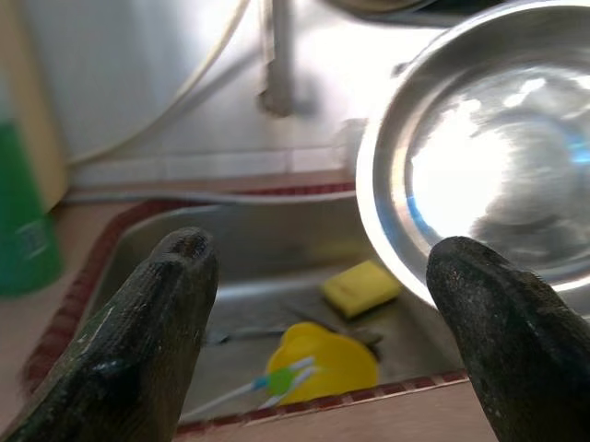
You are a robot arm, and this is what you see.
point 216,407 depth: 37.0 centimeters
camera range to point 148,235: 45.7 centimeters
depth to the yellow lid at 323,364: 36.6 centimeters
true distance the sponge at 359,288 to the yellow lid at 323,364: 18.3 centimeters
